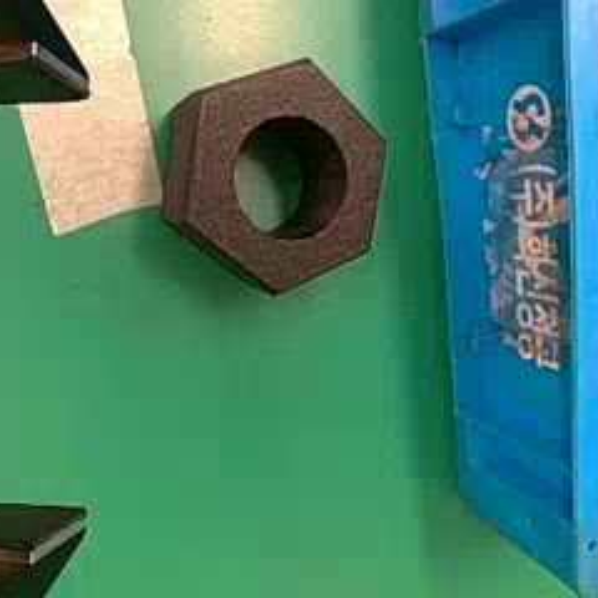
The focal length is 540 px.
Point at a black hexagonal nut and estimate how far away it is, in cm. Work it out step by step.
Location: (287, 100)
Edges: (260, 288), (289, 64)
Apparent span = √((289 - 260)² + (288 - 64)²) = 226 px
Real span ≈ 9.2 cm
Depth = focal length · real span / apparent span = 540 · 9.2 / 226 = 22.0 cm
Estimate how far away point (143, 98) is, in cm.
24.1
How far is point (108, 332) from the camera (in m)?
0.253
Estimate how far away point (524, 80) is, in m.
0.256
